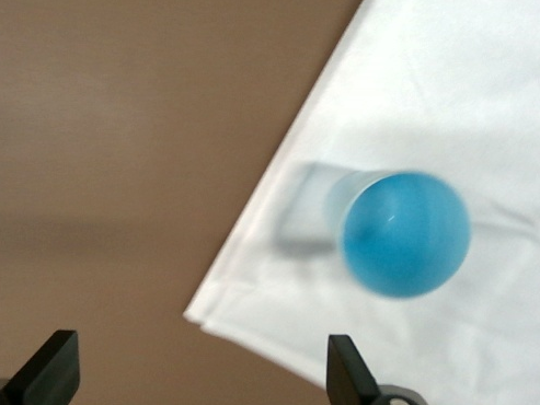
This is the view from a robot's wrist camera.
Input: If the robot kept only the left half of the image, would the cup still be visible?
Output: no
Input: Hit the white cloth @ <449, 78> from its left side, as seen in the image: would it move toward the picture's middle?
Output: no
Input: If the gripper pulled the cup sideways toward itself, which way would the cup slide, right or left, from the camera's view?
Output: left
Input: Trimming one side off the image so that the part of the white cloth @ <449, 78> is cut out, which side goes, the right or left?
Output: right
